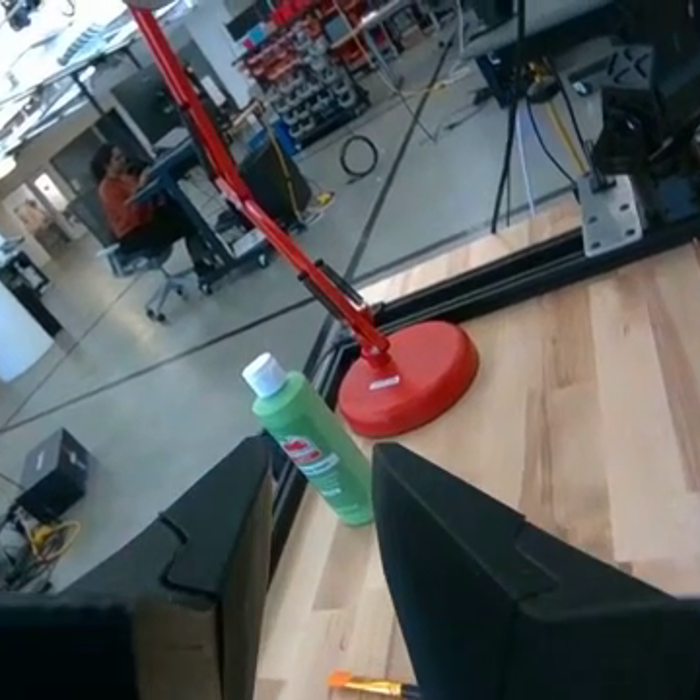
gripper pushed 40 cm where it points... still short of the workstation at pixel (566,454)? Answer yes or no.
no
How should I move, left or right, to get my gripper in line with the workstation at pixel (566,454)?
right
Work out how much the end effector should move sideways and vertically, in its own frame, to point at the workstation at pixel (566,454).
right 20.8 cm; down 16.6 cm
